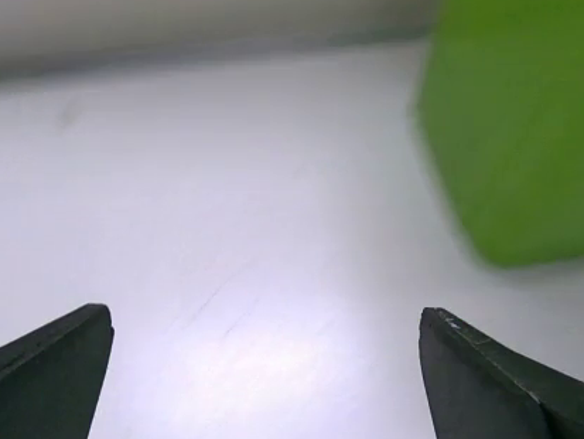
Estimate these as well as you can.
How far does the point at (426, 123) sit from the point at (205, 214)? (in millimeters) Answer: 257 mm
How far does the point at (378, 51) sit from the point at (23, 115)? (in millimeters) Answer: 411 mm
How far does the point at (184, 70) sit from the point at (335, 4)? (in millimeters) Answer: 202 mm
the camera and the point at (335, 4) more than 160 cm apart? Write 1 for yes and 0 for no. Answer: 0
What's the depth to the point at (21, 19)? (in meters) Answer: 0.628 m
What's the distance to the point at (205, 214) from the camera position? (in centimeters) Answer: 54.7 cm
